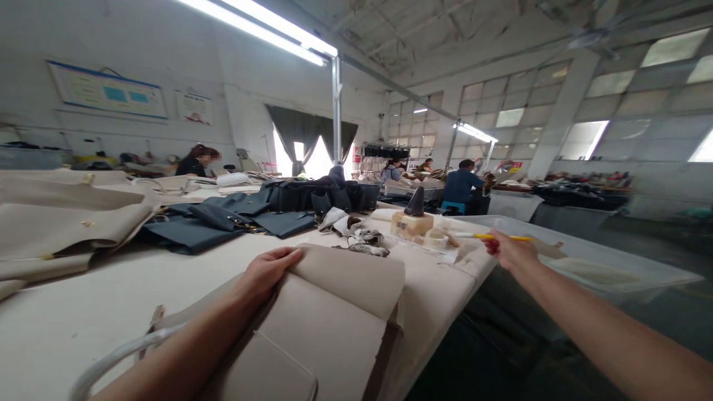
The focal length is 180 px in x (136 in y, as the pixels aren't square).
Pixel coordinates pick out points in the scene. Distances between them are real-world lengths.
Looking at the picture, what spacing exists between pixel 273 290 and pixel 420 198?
1.724ft

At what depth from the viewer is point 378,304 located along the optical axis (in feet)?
0.764

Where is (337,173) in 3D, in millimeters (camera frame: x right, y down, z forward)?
(-118, -201, 942)

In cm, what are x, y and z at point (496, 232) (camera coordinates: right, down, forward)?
(28.5, 8.4, 37.3)

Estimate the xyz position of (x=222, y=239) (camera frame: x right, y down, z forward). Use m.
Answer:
(-0.428, 0.156, 0.554)

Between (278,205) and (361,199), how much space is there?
0.433 meters

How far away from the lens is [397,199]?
1.461 metres

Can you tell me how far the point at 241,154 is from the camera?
4433mm

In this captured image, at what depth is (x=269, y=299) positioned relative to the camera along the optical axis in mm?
241

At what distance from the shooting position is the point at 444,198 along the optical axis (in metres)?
3.062

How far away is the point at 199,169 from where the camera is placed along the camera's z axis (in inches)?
84.04

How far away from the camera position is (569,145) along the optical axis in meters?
7.707

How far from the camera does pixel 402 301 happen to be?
343 mm

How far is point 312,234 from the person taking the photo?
0.642 m
